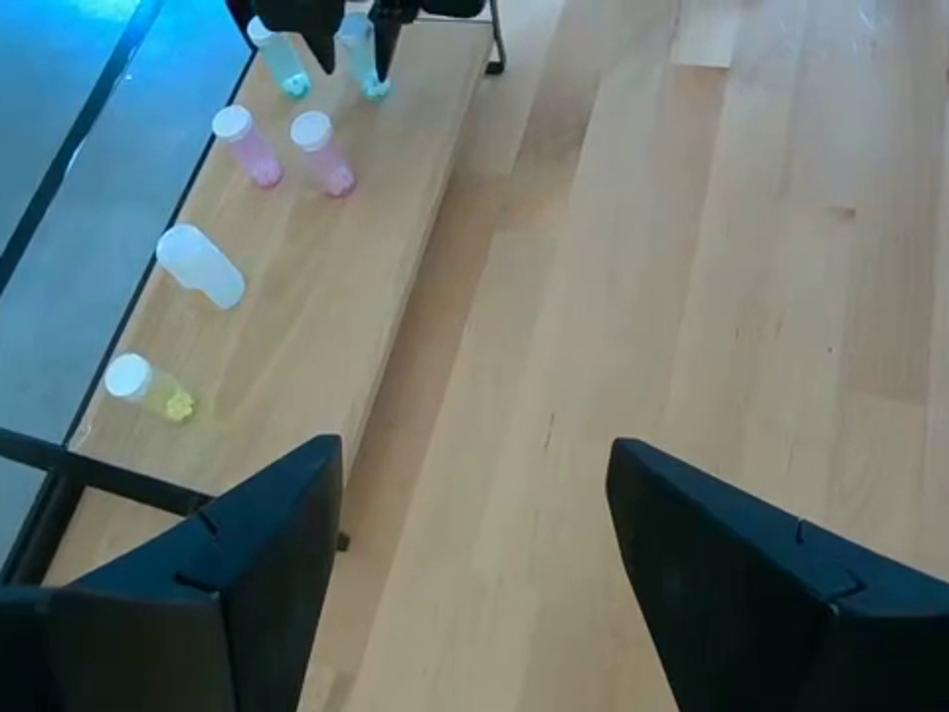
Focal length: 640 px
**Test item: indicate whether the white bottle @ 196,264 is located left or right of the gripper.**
From what I can see, left.

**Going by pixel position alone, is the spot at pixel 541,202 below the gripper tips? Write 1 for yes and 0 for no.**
0.

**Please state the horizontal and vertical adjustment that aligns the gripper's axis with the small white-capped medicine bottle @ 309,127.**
It's 8.1 centimetres to the left and 5.7 centimetres up.

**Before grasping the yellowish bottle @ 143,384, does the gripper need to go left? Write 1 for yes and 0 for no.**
1

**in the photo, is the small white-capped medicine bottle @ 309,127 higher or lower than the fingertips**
In the photo, the small white-capped medicine bottle @ 309,127 appears higher than the fingertips.

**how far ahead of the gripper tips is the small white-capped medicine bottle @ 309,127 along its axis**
About 33.5 centimetres along the axis.

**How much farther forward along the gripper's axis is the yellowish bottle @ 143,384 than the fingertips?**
24.6 centimetres along the approach axis.

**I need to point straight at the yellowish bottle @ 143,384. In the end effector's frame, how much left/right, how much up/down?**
The alignment correction needed for the yellowish bottle @ 143,384 in gripper coordinates is 17.1 centimetres to the left and 8.4 centimetres down.

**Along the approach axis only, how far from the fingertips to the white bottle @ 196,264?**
Around 30.1 centimetres to go.

